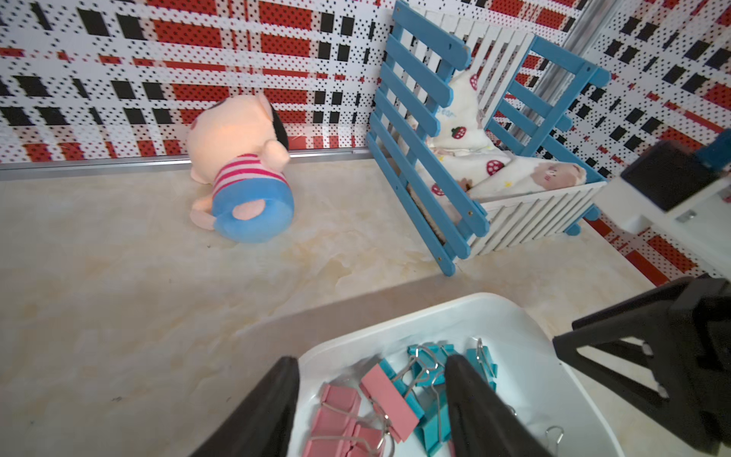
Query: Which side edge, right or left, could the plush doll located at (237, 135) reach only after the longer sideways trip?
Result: Right
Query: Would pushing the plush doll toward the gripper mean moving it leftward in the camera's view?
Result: No
